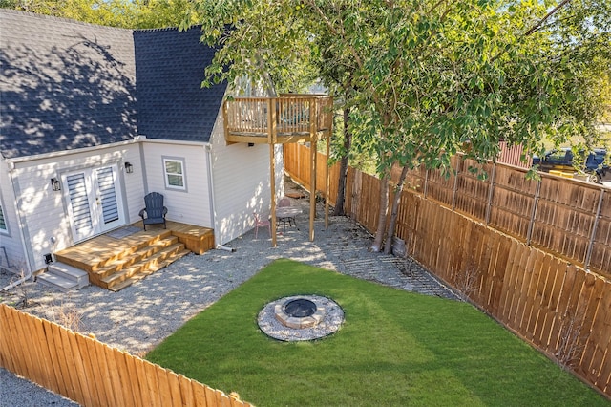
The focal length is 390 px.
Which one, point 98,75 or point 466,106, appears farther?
point 98,75

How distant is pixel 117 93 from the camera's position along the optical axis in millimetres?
12664

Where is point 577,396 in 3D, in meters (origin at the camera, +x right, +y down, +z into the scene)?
(4.10, 2.92, 5.88)

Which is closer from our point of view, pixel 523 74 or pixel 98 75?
pixel 523 74

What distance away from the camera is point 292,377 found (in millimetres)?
6402

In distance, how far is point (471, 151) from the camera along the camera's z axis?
31.4 feet

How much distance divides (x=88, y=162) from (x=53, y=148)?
40.8 inches

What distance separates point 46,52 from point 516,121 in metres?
13.1

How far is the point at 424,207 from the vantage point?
34.8 feet

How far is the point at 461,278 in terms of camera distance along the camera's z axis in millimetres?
9078

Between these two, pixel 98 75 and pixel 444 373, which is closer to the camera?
pixel 444 373

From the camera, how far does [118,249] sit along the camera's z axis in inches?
417

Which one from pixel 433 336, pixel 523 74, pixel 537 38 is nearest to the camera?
pixel 433 336

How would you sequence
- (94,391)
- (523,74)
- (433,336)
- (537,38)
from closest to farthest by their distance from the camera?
1. (94,391)
2. (433,336)
3. (523,74)
4. (537,38)

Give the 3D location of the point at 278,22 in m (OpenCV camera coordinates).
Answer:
(-0.78, -5.19, 11.17)

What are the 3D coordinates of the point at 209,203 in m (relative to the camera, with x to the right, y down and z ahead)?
(-2.96, 0.01, 12.01)

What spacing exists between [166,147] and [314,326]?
298 inches

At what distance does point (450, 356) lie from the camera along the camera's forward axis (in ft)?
22.2

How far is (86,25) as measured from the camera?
522 inches

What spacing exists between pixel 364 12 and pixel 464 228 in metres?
5.70

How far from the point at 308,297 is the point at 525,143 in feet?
19.7

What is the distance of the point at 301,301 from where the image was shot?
861 centimetres

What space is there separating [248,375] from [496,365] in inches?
164
